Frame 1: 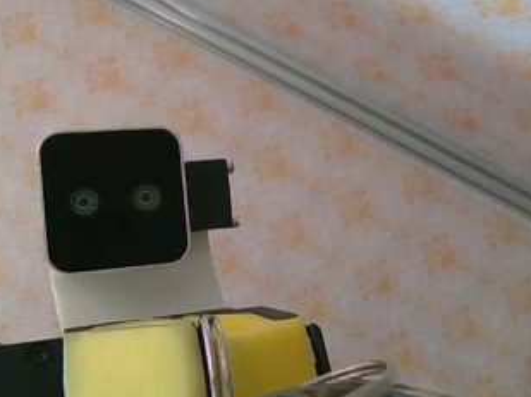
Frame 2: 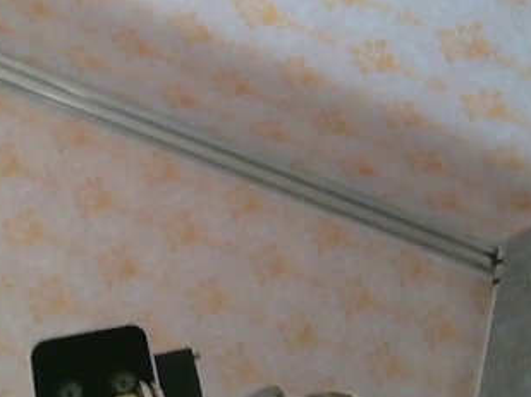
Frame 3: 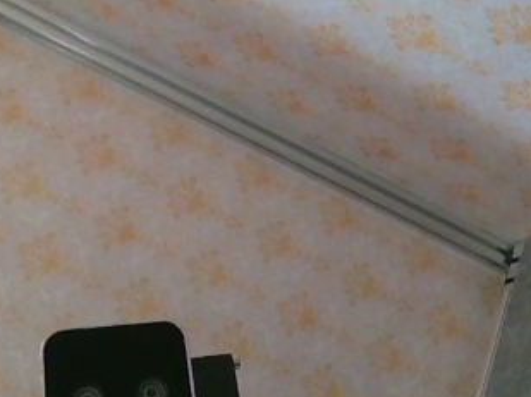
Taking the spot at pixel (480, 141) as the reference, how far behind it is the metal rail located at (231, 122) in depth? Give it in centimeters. 13.5
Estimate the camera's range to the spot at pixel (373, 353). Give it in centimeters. 83.9
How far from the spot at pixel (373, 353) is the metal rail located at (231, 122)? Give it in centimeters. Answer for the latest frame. 34.1
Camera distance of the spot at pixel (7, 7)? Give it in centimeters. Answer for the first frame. 87.5
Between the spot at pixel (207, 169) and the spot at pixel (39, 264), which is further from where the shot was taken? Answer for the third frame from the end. spot at pixel (39, 264)
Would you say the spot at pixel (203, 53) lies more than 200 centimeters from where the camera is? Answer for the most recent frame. No
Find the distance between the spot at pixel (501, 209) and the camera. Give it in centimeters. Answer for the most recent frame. 83.0
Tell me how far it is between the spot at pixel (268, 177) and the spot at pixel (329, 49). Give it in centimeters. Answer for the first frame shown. 17.7
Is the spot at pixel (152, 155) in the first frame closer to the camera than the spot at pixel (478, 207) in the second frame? Yes
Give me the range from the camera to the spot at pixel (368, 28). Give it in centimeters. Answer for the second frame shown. 62.9
